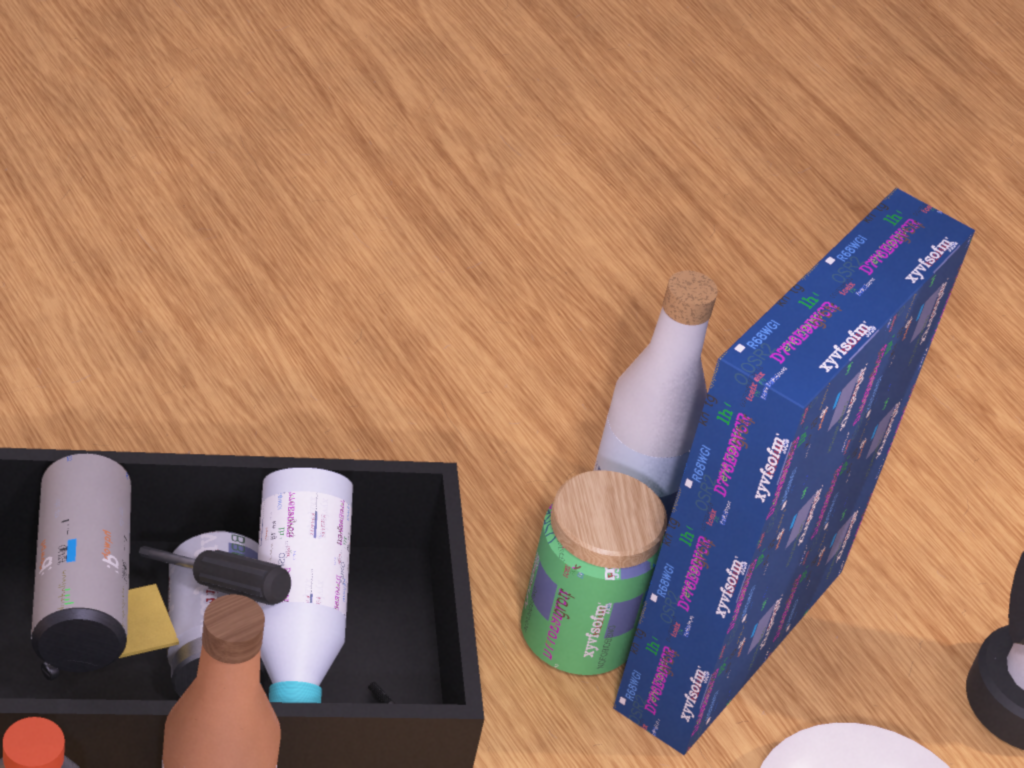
The width of the can at column 82, row 563 is 0.05 m.
The range from the camera to the can at column 82, row 563 is 1.26 m.
